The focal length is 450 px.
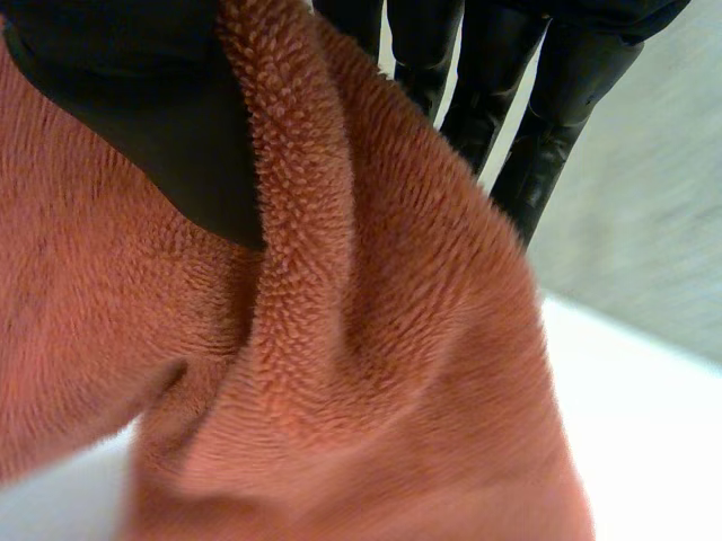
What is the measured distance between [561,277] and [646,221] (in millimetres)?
124

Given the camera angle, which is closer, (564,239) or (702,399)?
(702,399)

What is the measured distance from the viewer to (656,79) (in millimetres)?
496

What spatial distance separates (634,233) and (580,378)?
22.3 centimetres

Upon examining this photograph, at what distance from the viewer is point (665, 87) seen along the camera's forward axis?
491mm

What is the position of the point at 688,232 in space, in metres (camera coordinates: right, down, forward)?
(0.377, -0.039, 0.499)

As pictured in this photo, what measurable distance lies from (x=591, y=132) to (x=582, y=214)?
102 millimetres

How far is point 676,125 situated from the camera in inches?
19.30

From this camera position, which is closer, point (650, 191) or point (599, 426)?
point (599, 426)

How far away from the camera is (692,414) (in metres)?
0.398

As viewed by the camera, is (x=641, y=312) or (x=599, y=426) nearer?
(x=599, y=426)

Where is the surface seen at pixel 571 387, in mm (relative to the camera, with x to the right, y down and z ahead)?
(197, 111, 405)

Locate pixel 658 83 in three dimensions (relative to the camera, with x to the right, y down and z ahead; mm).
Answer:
(339, -206, 495)

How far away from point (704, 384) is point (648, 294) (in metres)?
0.123

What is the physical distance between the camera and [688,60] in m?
0.474

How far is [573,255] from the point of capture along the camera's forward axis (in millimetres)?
586

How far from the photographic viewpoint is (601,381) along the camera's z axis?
0.422 meters

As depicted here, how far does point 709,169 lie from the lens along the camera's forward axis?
18.82 inches

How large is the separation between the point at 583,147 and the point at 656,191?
0.098m

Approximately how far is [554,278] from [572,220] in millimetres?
83

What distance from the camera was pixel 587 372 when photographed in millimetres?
432
